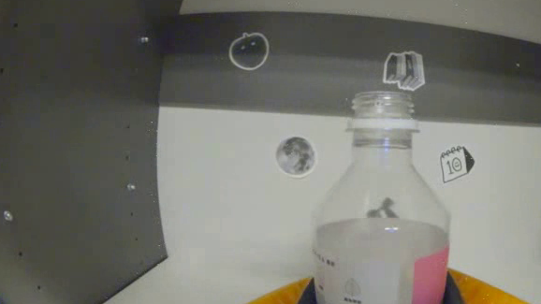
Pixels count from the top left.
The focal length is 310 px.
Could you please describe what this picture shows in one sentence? An uncapped clear bottle partly filled with liquid stands in front of a pale surface with a dark band and several small stickers or pictures on it, with a dark panel on the left.
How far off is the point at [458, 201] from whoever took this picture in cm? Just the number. 27.4
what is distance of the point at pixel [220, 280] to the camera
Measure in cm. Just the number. 32.6
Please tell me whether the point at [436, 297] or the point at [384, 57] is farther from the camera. point at [384, 57]
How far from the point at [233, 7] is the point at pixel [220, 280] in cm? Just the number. 34.4
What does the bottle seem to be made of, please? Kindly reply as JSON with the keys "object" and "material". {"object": "bottle", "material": "clear plastic"}
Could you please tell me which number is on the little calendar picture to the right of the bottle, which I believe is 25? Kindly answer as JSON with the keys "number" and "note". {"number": 10, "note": "The calendar picture shows 10, not 25."}
